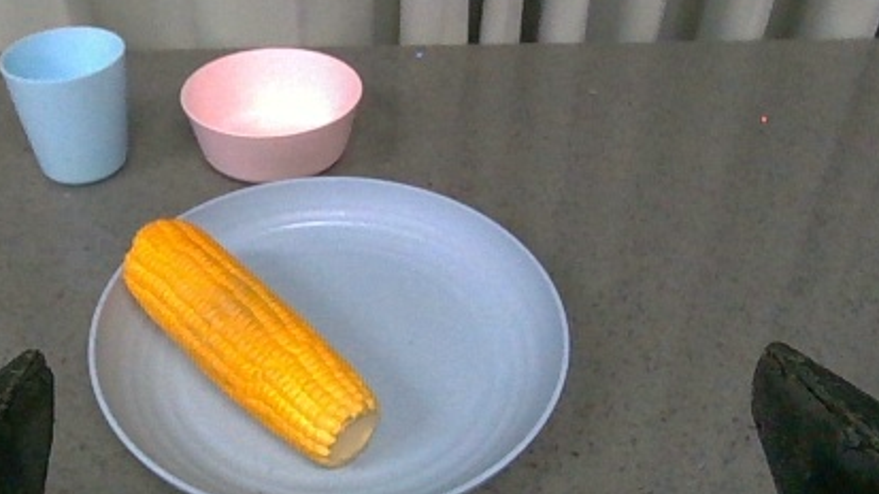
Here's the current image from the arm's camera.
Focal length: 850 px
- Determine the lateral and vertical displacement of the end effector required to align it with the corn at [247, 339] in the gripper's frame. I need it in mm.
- You'd move 45 mm to the left and 177 mm down.
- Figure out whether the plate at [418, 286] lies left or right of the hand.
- right
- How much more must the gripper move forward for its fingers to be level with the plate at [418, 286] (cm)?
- The plate at [418, 286]: 29.2 cm.
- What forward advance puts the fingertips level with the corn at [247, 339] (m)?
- It's 0.211 m.
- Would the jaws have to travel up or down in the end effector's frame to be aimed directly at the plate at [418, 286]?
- It's down.
